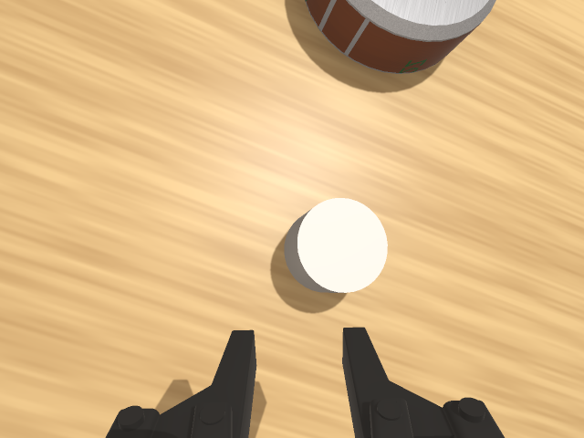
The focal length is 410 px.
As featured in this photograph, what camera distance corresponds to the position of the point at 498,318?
0.620 ft

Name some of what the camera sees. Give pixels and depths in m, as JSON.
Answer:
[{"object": "cylinder", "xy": [336, 246], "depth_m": 0.153}]

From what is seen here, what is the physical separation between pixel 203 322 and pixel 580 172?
20.2 cm

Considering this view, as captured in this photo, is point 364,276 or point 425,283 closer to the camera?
point 364,276

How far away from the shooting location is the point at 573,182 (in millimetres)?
212

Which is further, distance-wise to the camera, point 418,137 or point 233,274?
point 418,137

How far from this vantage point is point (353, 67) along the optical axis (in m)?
0.20

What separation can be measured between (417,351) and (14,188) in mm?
173

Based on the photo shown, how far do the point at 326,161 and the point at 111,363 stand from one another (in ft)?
0.39

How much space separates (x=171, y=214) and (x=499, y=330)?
0.506ft

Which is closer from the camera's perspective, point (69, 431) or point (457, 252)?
point (69, 431)

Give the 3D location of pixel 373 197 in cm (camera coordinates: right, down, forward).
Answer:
(3.7, -1.0, 18.6)

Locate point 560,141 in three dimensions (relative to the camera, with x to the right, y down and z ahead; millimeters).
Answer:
(140, -40, 215)

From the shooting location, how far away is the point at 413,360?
17.7cm

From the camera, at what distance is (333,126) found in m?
0.19

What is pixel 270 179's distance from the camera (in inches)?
6.94

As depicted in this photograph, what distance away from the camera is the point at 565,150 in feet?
0.70

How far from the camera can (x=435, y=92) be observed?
20.3 centimetres
